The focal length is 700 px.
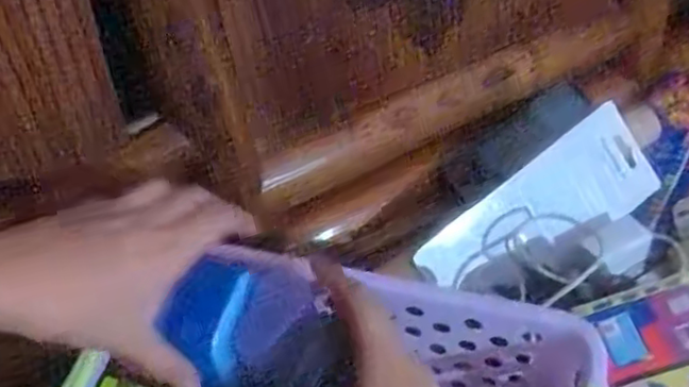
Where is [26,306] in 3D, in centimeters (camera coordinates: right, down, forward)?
(-13.9, 4.9, 30.4)

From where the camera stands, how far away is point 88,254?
0.319 m

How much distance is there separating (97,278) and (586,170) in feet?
1.268

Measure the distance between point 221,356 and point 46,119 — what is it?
193 mm

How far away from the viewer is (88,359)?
390 millimetres

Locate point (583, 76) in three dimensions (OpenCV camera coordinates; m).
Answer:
(0.224, -0.110, 0.655)

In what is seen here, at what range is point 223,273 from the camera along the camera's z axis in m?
0.393

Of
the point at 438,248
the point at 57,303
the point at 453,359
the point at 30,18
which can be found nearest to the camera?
the point at 57,303

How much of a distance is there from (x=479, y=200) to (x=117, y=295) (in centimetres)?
29.8

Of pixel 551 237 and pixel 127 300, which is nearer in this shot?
pixel 127 300

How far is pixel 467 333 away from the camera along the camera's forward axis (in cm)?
44.0

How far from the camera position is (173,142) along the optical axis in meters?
0.488

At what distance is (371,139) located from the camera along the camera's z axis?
0.567 m

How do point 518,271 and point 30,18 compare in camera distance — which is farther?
point 518,271

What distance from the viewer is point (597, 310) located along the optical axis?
0.443 metres

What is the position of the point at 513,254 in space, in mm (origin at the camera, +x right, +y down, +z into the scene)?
(129, 47, 535)

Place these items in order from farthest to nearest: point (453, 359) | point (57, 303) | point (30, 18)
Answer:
1. point (453, 359)
2. point (30, 18)
3. point (57, 303)

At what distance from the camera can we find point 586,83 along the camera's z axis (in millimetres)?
658

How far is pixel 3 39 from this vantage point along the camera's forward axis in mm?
400

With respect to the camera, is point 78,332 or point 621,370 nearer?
point 78,332

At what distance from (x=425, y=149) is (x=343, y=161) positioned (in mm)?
87

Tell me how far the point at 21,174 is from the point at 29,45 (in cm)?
8.6

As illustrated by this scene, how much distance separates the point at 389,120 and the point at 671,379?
0.920 feet
